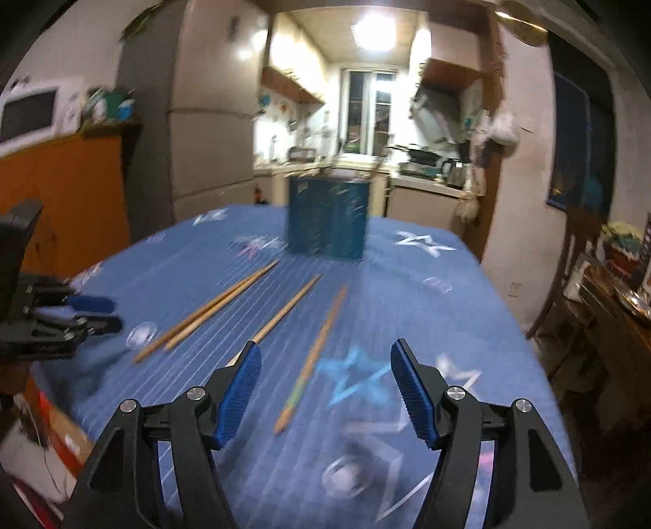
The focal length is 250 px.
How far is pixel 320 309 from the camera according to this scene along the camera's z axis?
30.4 centimetres

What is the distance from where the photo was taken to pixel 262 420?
164 mm

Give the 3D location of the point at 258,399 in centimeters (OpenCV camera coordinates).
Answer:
(-5.4, 9.9, 18.1)

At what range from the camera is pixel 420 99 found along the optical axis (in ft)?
5.843

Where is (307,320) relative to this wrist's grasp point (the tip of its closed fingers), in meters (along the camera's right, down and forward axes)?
(-0.020, 0.013, 0.152)

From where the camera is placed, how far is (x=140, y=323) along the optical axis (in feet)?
0.800

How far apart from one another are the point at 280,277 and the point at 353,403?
9.06 inches

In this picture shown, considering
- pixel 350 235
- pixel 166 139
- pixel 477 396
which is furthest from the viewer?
pixel 166 139

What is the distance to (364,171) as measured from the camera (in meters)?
2.777

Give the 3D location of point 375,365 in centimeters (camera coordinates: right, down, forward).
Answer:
(4.8, 8.3, 22.3)

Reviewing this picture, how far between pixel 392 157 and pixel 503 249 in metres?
2.435

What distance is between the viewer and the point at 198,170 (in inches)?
33.64

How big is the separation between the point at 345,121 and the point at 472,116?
2148mm

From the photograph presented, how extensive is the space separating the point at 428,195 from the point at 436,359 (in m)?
1.430

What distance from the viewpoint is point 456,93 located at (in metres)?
1.495

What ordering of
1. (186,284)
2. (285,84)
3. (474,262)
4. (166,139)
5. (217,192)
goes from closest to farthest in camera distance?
(186,284) < (474,262) < (166,139) < (217,192) < (285,84)

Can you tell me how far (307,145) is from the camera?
10.258 feet

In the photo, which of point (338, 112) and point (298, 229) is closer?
point (298, 229)

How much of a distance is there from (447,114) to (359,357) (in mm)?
2227

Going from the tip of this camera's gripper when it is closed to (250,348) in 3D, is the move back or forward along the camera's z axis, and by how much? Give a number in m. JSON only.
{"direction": "back", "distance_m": 0.025}

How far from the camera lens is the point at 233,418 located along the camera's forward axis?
0.073 m

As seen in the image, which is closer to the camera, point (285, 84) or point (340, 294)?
point (340, 294)

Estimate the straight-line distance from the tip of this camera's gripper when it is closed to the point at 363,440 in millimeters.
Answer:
89

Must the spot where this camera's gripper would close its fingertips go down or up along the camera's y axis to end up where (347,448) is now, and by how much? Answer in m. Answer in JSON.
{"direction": "down", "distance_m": 0.084}

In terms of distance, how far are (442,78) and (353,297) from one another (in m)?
1.986

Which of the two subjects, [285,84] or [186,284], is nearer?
[186,284]

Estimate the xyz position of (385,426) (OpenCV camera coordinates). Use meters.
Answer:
(0.046, 0.114, 0.163)
